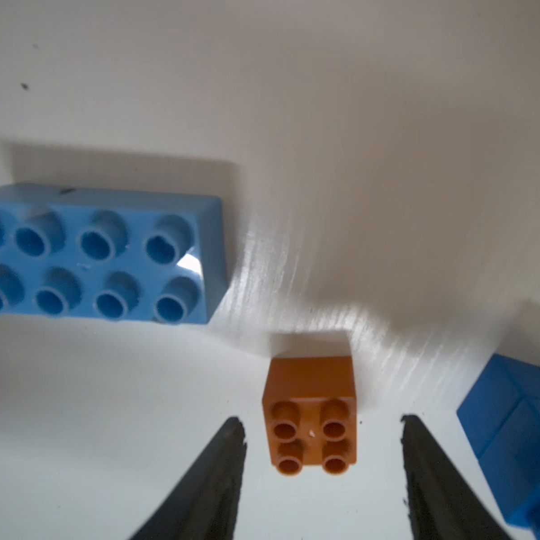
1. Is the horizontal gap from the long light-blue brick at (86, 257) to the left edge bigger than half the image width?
No
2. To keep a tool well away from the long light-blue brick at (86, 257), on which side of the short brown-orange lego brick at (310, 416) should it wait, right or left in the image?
Right
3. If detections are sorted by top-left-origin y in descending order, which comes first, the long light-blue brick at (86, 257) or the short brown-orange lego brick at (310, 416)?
The short brown-orange lego brick
